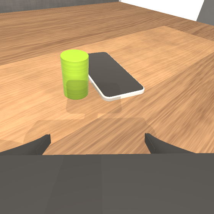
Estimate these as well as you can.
Given the phone located at 111,78 and pixel 93,128, the farther one from the lens is the phone located at 111,78.
Of the two, the cylinder located at 75,73 and pixel 173,47, the farther is pixel 173,47.
Pixel 129,102 appears at a camera distance of 10 in.
Pixel 161,54 appears at a camera distance of 16 in.
Pixel 135,45 sits 17 in from the camera.
In this image, the depth of pixel 156,51 is roughly 17 in.
